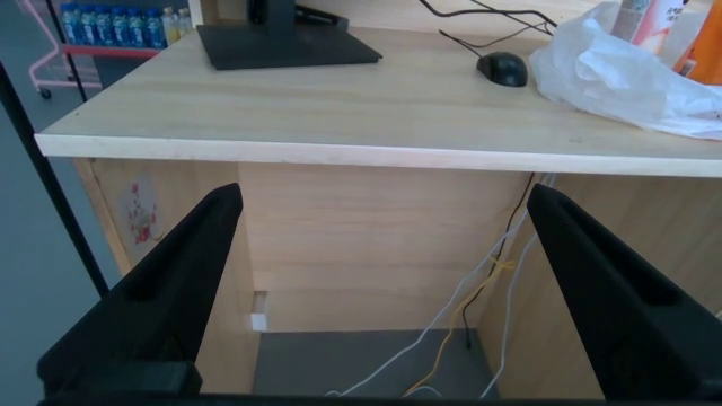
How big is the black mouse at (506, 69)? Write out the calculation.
Actual span ≈ 6.4 cm
Endpoints: (477, 69), (526, 69)
Span in pixels = 526 - 477 = 49 px
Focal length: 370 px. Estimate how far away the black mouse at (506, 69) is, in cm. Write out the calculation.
Depth = focal length × actual span / span in pixels = 370 × 6.4 / 49 = 48.3 cm
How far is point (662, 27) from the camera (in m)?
0.416
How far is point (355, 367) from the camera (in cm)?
115.1
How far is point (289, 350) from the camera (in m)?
1.177
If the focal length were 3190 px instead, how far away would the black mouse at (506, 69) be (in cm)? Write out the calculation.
Depth = focal length × actual span / span in pixels = 3190 × 6.4 / 49 = 416.7 cm
